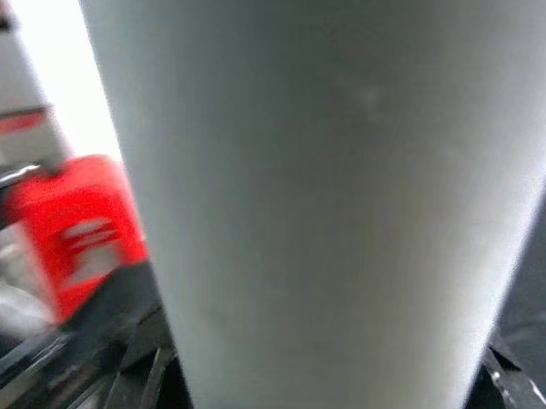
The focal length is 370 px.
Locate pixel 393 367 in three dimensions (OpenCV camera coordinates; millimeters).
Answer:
(18, 25, 56)

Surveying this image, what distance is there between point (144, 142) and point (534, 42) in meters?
0.047

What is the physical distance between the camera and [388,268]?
1.85 inches

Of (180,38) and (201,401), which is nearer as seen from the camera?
(180,38)

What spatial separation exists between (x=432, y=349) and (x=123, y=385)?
50 mm

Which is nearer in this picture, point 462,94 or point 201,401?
point 462,94

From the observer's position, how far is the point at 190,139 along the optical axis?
0.141ft

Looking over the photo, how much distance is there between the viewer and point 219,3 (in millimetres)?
37

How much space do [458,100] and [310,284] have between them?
0.028m

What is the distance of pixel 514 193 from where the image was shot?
0.154ft

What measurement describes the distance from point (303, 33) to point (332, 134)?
11mm

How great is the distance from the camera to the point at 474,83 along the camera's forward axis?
4.0cm

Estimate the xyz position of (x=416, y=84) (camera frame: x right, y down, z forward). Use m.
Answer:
(0.015, -0.013, 0.039)

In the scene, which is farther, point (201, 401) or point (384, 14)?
point (201, 401)

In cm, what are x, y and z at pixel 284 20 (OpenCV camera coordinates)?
(0.1, -1.9, 3.7)

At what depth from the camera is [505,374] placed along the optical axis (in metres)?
0.064

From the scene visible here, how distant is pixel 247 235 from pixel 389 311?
0.022 meters

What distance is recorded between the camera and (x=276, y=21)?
3.7cm

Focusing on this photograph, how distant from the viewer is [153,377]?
6.1 cm

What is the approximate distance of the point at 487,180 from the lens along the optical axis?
0.146ft
